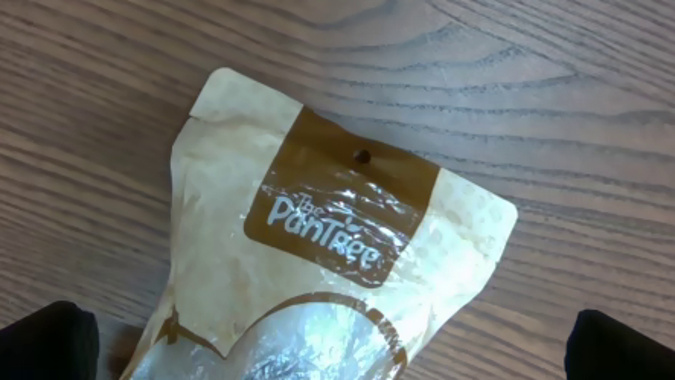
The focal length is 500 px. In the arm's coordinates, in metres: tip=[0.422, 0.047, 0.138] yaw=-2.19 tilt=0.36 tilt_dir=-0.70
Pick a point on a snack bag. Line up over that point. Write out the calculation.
Snack bag: at (326, 263)
Where the gripper would land: (318, 208)
Gap right in the picture ≈ 0.004 m
Gap up in the picture ≈ -0.026 m
Picture right, in the arm's axes = (cos(yaw), sin(yaw)) = (cos(-2.19), sin(-2.19)) = (-0.580, -0.814)
Picture up, in the arm's axes = (-sin(yaw), cos(yaw)) = (0.814, -0.580)
Move = gap right × picture right + gap up × picture up = 0.004 × (-0.580, -0.814) + (-0.026) × (0.814, -0.580) = (-0.023, 0.012) m
Target = tip + move = (0.422, 0.047) + (-0.023, 0.012) = (0.399, 0.059) m
Length of the move = √((-0.023)² + 0.012²) = 0.026 m
Lined up before moving (within 0.02 m)? 0.026 ≥ 0.02, so no
